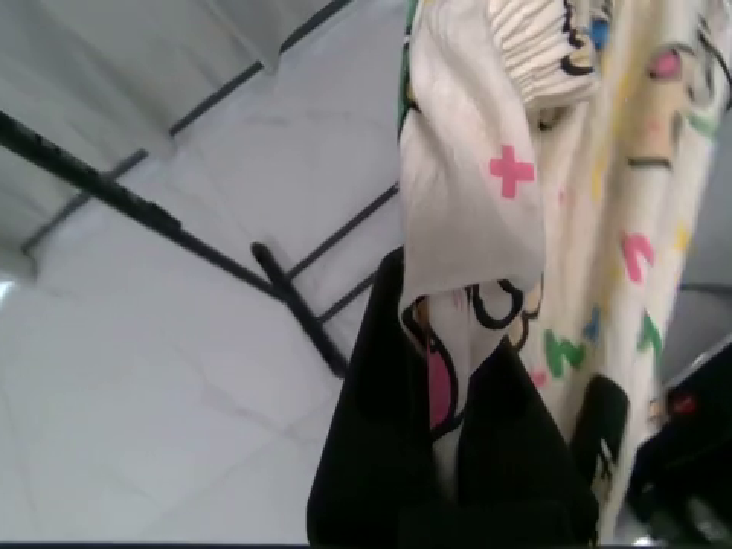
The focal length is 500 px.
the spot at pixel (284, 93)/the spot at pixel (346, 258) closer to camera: spot at pixel (346, 258)
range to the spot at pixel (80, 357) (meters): 1.29
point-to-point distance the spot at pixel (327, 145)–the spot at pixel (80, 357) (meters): 0.84
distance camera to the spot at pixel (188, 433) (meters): 1.14
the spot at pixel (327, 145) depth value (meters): 1.28
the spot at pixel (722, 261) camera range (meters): 0.93
